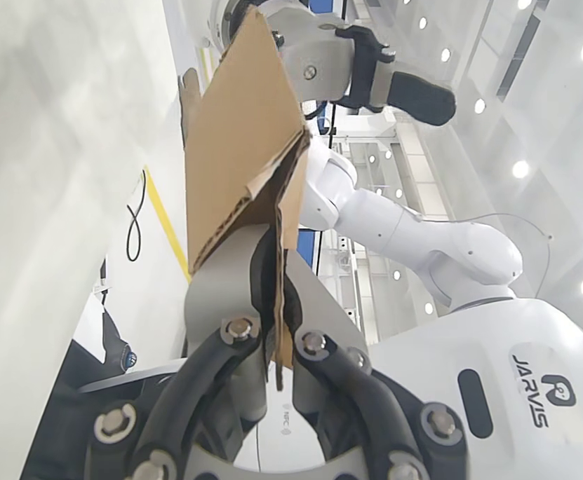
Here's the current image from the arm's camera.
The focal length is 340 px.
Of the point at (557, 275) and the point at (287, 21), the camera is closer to the point at (287, 21).
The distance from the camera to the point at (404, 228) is 22.0 inches.
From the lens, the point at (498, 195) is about 200.8 inches away.
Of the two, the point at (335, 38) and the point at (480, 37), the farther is the point at (480, 37).
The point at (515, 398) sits 12.8 inches from the camera.
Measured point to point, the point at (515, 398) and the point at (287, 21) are 15.3 inches apart.
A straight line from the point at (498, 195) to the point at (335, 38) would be 229.3 inches long.
